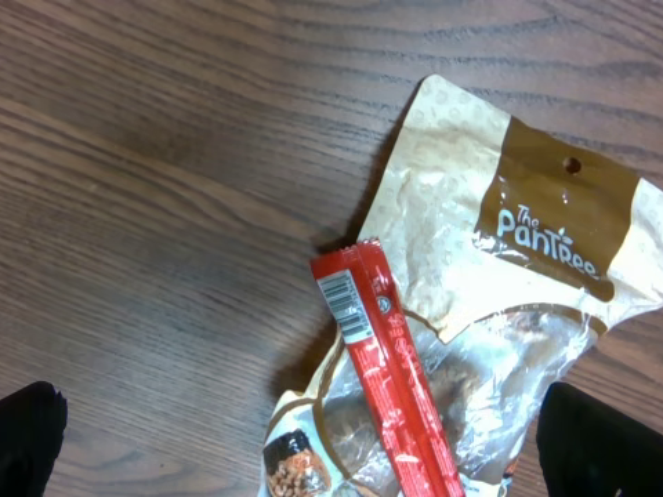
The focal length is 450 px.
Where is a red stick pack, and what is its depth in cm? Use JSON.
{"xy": [351, 271], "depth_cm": 20.2}
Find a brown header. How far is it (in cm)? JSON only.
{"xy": [557, 202], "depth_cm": 19.4}
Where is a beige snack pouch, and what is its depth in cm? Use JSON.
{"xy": [535, 240], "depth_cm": 19.2}
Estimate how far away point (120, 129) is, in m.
0.202
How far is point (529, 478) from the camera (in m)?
0.258
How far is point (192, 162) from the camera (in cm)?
20.6
